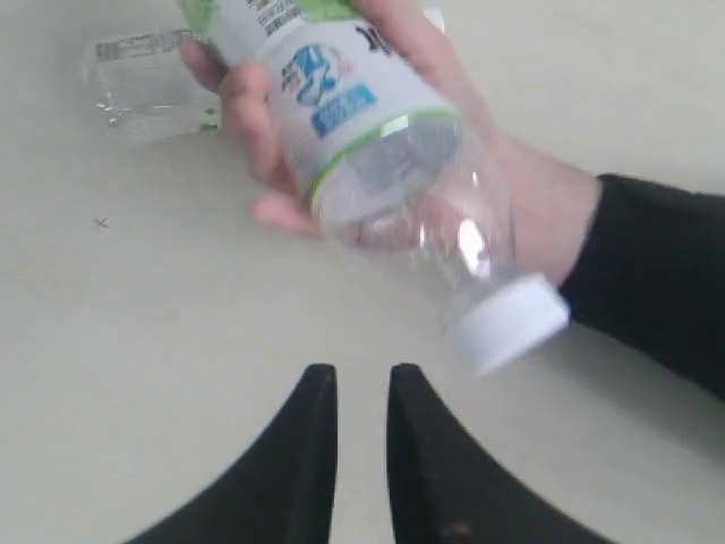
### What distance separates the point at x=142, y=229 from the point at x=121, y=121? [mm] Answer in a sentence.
In the real scene, the point at x=142, y=229 and the point at x=121, y=121 are separated by 71 mm, point to point.

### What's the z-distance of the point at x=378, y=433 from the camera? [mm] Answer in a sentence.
The camera is separated from the point at x=378, y=433 by 339 mm.

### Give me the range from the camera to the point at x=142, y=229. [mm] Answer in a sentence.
Along the camera's viewing axis, the point at x=142, y=229 is 372 mm out.

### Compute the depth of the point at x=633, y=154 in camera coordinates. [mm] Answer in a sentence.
The point at x=633, y=154 has a depth from the camera of 369 mm.

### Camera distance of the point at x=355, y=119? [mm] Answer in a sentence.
The distance between the lens and the point at x=355, y=119 is 184 mm.

